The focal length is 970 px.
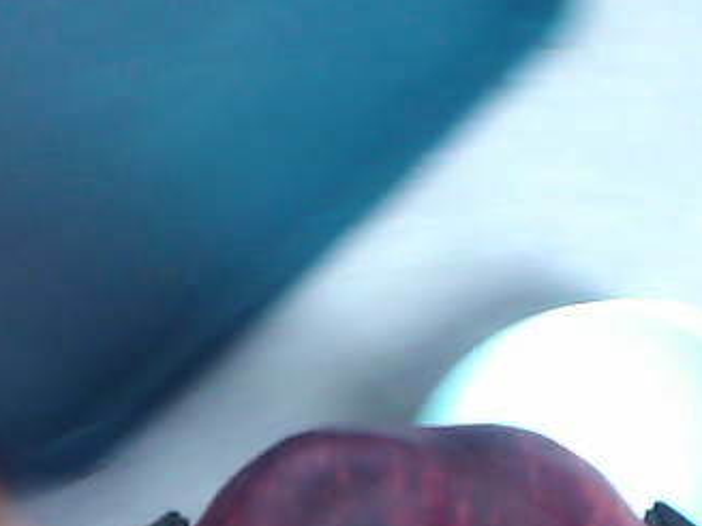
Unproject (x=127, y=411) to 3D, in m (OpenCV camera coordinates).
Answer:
(-0.068, 0.046, 0.301)

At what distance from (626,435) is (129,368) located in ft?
0.53

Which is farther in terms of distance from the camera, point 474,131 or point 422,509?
point 474,131

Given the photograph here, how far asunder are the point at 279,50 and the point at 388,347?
0.12 meters

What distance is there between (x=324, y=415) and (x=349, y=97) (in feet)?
0.38

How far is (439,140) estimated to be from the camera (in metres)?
0.34

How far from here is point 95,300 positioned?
313 millimetres

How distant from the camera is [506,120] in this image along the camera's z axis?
35.1 centimetres

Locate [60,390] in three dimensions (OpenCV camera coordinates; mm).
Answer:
(-88, 39, 302)

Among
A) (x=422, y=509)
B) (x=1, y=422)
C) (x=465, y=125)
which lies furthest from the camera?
(x=465, y=125)

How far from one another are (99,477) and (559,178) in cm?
18.4

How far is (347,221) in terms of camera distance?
33.0 cm

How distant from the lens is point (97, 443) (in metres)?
0.30

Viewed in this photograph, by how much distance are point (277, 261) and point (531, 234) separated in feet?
0.29

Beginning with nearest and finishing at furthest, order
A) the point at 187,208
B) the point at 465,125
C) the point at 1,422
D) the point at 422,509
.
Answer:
the point at 422,509
the point at 1,422
the point at 187,208
the point at 465,125

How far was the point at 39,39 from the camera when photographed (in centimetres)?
34.5

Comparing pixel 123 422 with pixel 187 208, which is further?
pixel 187 208

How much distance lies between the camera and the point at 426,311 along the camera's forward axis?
324mm

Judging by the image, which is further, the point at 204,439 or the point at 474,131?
the point at 474,131

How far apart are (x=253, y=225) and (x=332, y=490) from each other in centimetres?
23.9

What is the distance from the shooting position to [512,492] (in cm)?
8.9

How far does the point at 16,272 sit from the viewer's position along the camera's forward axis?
0.31 metres

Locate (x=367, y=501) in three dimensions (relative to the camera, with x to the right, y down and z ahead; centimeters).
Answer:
(0.1, 2.2, 9.0)
